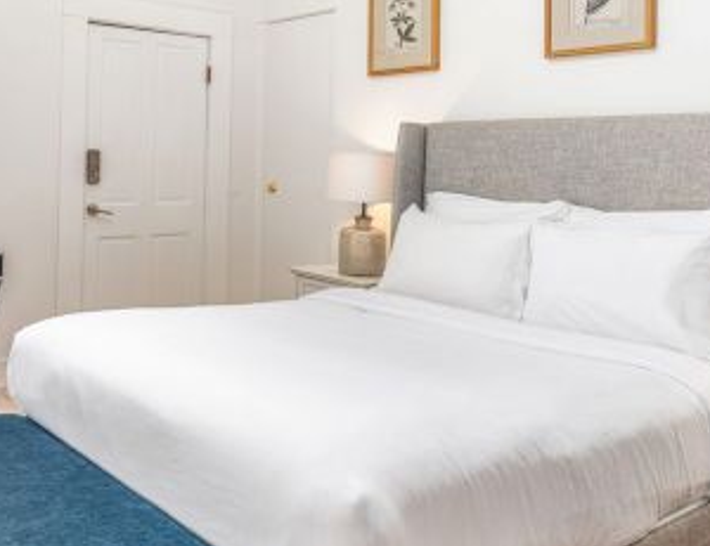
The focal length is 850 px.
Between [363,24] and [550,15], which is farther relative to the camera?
[363,24]

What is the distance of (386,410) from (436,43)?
97.5 inches

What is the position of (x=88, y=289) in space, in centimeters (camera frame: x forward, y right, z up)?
(439, -141, -10)

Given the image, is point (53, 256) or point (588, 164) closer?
point (588, 164)

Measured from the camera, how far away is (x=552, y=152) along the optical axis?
3408 millimetres

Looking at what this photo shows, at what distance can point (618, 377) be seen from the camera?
2.33 meters

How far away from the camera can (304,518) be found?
1.55 metres

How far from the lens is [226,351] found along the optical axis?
2287 mm

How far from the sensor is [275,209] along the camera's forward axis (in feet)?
15.9

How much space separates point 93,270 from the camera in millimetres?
4405

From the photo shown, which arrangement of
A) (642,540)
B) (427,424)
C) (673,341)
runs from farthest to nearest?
1. (673,341)
2. (642,540)
3. (427,424)

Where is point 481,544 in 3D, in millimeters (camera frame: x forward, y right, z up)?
(1708, 215, -486)

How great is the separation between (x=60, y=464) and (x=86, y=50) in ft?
9.13

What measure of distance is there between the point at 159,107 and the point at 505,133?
6.40 feet

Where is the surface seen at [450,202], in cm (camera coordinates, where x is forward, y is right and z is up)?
(359, 38, 30)

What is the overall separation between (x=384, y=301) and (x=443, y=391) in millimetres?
1216

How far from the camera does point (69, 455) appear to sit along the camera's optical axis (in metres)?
2.09

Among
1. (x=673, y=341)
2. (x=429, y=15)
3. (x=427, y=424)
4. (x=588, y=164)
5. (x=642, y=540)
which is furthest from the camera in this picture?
(x=429, y=15)

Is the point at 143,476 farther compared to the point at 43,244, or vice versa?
the point at 43,244

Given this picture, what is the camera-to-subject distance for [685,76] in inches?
126

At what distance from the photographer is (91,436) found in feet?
6.84

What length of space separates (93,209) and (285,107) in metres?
1.22

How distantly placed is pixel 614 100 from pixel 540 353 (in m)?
1.29
